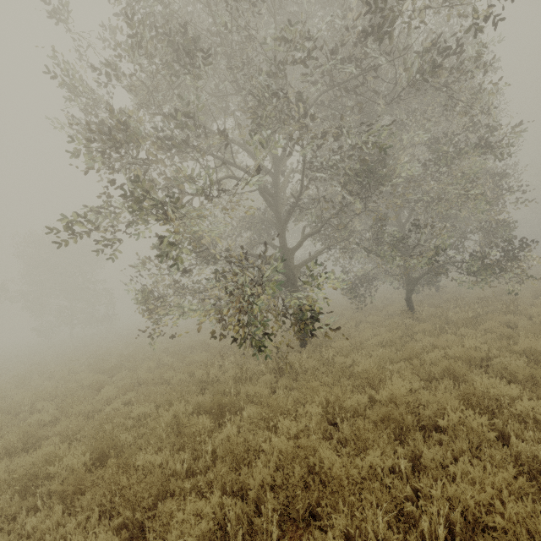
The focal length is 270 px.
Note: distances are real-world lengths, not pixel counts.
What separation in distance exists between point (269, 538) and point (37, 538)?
3.13 m

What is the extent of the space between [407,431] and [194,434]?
12.4 ft

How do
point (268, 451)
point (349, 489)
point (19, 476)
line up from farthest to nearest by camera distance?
1. point (19, 476)
2. point (268, 451)
3. point (349, 489)

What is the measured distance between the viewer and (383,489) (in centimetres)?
328

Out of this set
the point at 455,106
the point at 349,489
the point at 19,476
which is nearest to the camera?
the point at 349,489

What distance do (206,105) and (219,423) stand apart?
32.5ft

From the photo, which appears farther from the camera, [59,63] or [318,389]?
[59,63]

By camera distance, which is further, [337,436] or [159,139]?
[159,139]

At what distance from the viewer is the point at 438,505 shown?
115 inches

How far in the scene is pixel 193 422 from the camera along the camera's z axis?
499 cm

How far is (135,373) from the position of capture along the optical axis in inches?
424

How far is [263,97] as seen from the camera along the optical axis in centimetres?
677

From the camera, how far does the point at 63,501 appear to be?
14.1 feet

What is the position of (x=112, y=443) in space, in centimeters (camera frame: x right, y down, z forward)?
(-289, 315, 493)

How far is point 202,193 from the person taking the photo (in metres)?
6.40

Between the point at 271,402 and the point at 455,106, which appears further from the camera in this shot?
the point at 455,106

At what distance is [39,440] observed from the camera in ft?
21.2

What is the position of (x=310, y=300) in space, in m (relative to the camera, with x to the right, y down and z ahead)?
(0.92, 0.69, 6.21)

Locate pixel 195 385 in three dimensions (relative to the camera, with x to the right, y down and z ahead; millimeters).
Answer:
(-2151, 3318, 7777)

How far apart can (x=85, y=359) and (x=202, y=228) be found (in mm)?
14209

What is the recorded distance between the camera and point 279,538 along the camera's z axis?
2.96 m

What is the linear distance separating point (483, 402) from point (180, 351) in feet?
40.1

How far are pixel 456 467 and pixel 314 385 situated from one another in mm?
2765
